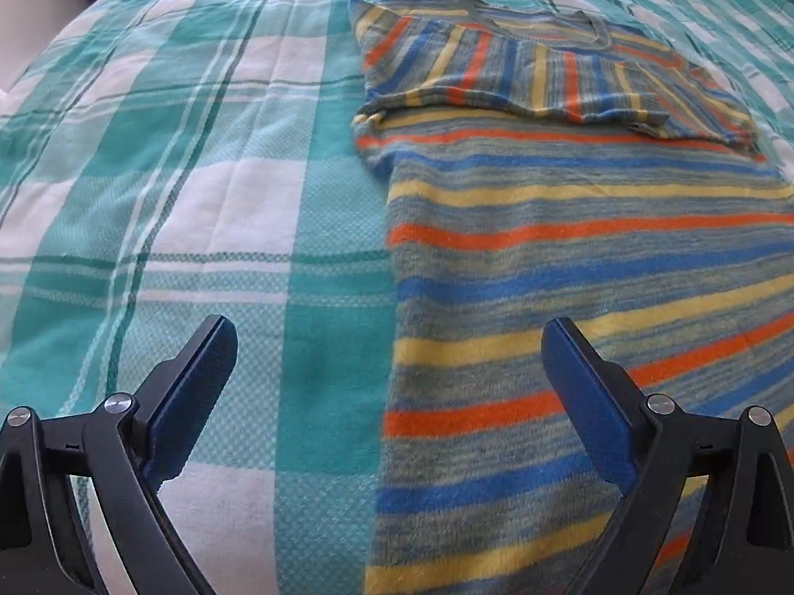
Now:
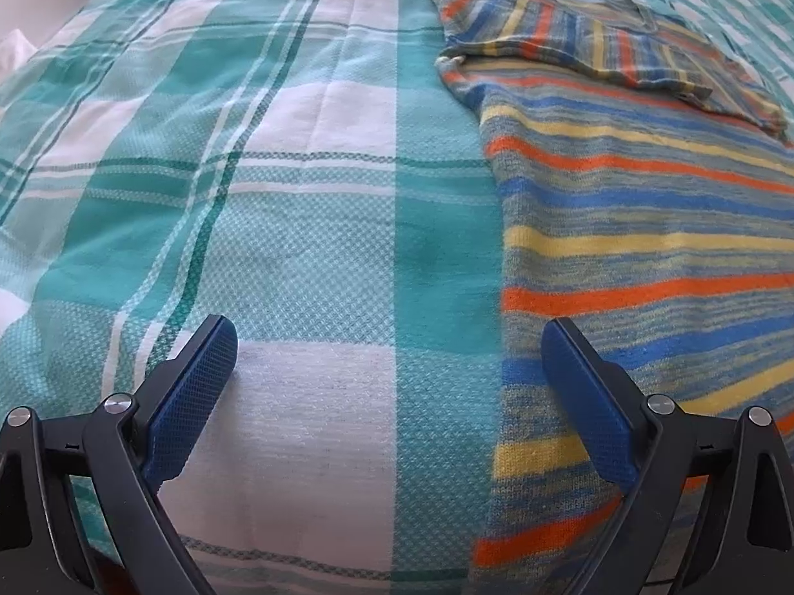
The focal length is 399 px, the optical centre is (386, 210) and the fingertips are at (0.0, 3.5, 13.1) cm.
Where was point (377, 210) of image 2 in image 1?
[266, 321]
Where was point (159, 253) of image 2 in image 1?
[85, 360]
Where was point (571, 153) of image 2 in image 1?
[489, 227]
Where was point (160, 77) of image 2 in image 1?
[88, 157]
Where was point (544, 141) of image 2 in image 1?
[457, 217]
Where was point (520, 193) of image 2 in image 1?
[413, 298]
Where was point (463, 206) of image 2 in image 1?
[358, 309]
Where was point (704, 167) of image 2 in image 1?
[654, 217]
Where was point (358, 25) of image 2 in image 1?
[279, 81]
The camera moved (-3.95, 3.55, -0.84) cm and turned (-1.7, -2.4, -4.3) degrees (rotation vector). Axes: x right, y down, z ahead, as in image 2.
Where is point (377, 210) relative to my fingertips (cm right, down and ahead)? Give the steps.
Same point in image 1: (266, 321)
Lens distortion: small
Without the rotation = (266, 321) rotated by (1.7, 2.4, 4.3) degrees = (277, 299)
Disparity in x = 277 − 377 = -100 px
Pixels from centre = 277 − 386 = -109 px
Depth = (focal length × move right − pixels from centre × move ahead) ÷ disparity = (399 × (-3.95) − (-109) × (-0.84)) ÷ (-100) = (-1576.05 − 91.56) ÷ (-100) = -1667.61 ÷ (-100) = 16.7 cm
Right of the camera = (x − centre x) × depth ÷ focal length = (377 − 386) × 16.7 ÷ 399 = -0.4 cm
Down from the camera = (y − centre y) × depth ÷ focal length = (210 − 210) × 16.7 ÷ 399 = 0.0 cm
From the fingertips = (right, down, depth) − fingertips = (-0.4, 0.0, 16.7) − (0.0, 3.5, 13.1) = (-0.4, -3.5, 3.6) cm
Is that point where the fingertips would close? no
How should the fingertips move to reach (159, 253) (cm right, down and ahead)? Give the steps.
Same point in image 1: (85, 360)
Lens distortion: too large to triangulate
Estimated depth ≈ 14.5 cm
Right of the camera ≈ -9.4 cm
Down from the camera ≈ 1.8 cm
From the fingertips = (right, down, depth) − fingertips = (-9.4, 1.8, 14.5) − (0.0, 3.5, 13.1) = (-9.4, -1.7, 1.4) cm
Is that point where the fingertips would close? no
